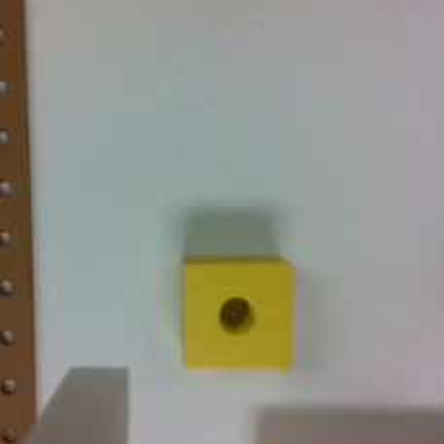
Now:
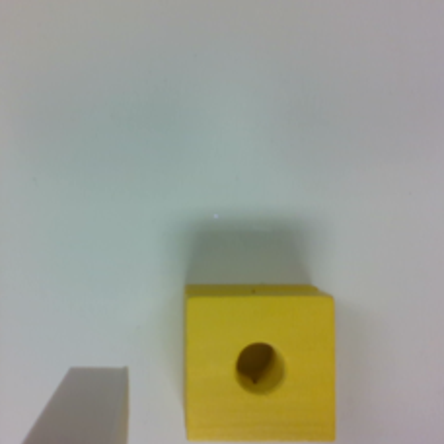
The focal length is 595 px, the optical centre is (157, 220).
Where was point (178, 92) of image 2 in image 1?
[177, 108]
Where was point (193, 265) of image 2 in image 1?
[189, 241]
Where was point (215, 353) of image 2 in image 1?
[204, 305]
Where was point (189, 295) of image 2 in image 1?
[186, 263]
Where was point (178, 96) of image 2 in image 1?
[177, 111]
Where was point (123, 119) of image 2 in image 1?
[135, 129]
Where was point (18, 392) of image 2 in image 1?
[58, 335]
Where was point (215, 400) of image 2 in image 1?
[204, 338]
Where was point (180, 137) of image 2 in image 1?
[178, 143]
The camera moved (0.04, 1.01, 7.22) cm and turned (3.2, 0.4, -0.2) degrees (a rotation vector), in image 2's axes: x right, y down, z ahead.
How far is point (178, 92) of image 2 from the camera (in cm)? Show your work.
Same point in image 1: (177, 108)
Lens distortion: small
With the camera's turn undone = (177, 108) rotated by (-3.2, -0.4, 0.2) degrees = (173, 142)
Disparity in y = 142 - 92 = 50 px
Pixels from centre = 142 - 220 = -78 px
Depth = (focal length * move down - pixels from centre * move ahead) / disparity = (595 * 1.01 - (-78) * 7.22) / 50 = (600.95 - (-563.16)) / 50 = 1164.11 / 50 = 23.3 cm
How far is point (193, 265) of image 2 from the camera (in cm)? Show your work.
Same point in image 1: (189, 241)
Lens distortion: small
With the camera's turn undone = (189, 241) rotated by (-3.2, -0.4, 0.2) degrees = (185, 274)
Disparity in y = 274 - 265 = 9 px, too small to triangulate
Depth ~ 23.1 cm
